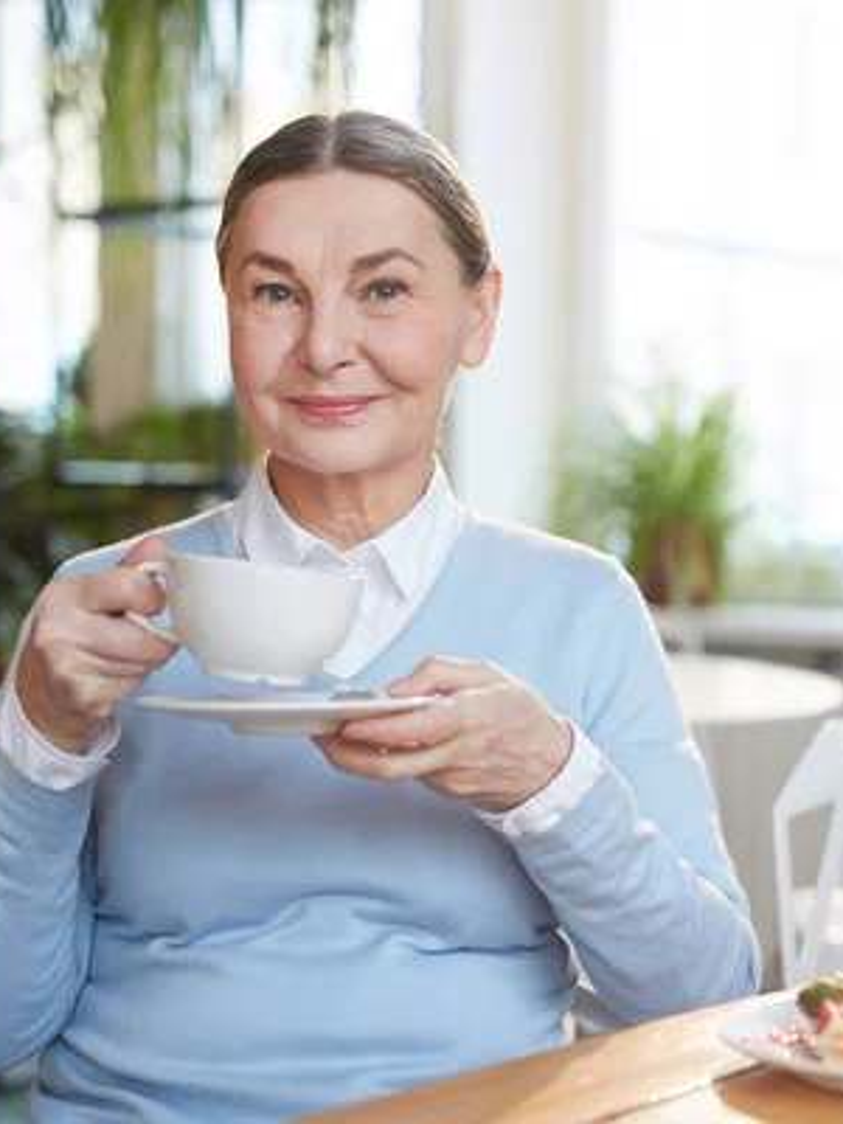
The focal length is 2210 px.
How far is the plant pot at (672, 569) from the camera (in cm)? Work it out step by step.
Edges: (633, 563), (723, 563)
True size ≈ 16.3 cm
Size in the image = 723 - 633 = 90 px
Distance = focal length · true size / size in the image = 2210 · 16.3 / 90 = 400.3 cm
